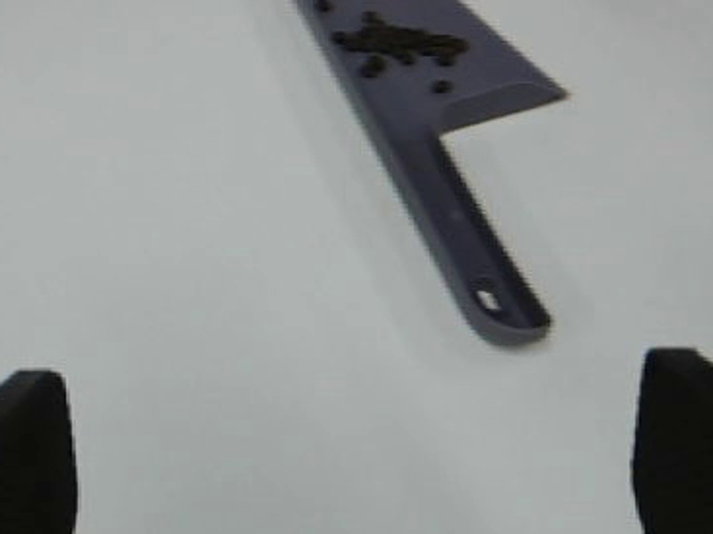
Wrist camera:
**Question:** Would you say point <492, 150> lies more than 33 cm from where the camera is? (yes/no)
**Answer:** yes

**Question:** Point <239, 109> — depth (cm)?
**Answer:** From the viewpoint of this photo, point <239, 109> is 49.6 cm away.

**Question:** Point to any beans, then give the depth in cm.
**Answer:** <399, 43>, 51.0 cm

